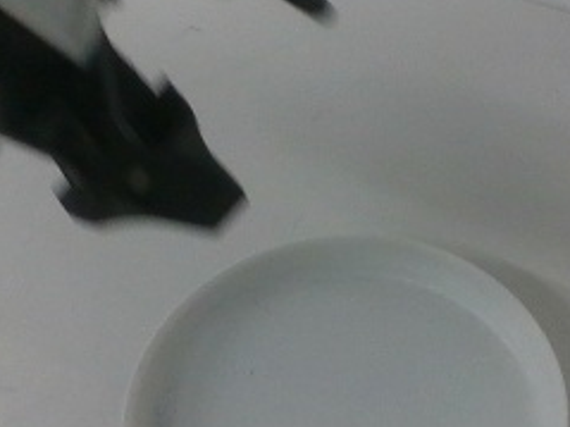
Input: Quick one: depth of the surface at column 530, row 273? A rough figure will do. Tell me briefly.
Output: Roughly 20 inches from the viewpoint.
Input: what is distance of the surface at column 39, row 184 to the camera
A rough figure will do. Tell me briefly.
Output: Roughly 24 inches from the viewpoint.
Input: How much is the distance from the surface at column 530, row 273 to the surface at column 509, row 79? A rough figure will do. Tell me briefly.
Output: 5 inches
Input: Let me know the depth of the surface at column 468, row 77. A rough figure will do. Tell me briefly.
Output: Roughly 24 inches.
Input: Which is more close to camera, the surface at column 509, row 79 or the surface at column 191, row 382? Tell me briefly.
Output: It's the surface at column 191, row 382.
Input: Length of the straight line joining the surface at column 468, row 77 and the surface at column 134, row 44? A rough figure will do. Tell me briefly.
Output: Around 8 inches, point to point.
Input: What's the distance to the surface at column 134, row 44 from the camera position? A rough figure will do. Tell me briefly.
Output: Around 26 inches.
